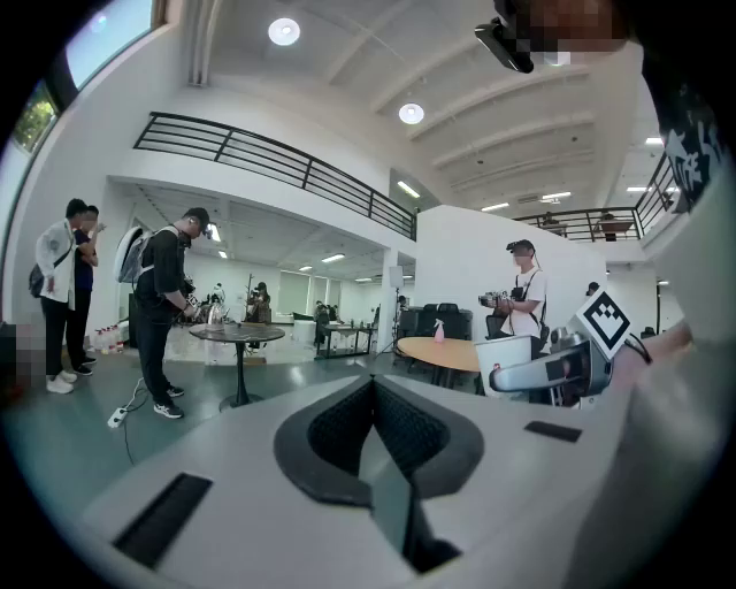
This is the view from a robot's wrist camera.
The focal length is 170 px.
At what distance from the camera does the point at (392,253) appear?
~2.10 m.
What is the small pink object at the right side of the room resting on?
A round wooden-topped table
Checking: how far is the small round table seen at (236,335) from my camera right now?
~0.62 m.
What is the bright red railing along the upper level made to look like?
The railing along the upper level is black, not bright red.
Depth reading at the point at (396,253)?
~2.13 m.
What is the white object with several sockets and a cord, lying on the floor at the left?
A power strip
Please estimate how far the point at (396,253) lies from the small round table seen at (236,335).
~1.90 m.
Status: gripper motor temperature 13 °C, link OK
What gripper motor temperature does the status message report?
13 °C
